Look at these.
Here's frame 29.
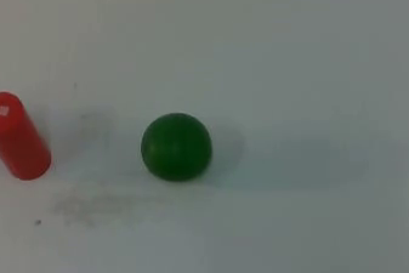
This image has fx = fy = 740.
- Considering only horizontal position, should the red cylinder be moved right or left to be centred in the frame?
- Right
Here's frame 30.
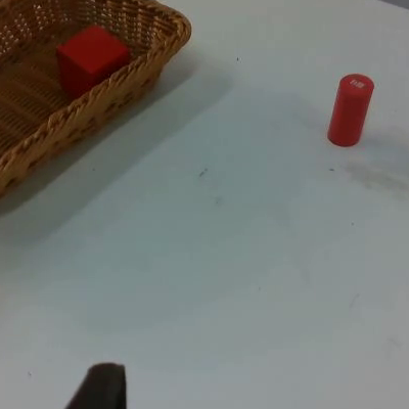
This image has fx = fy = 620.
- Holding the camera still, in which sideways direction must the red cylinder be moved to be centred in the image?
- Left
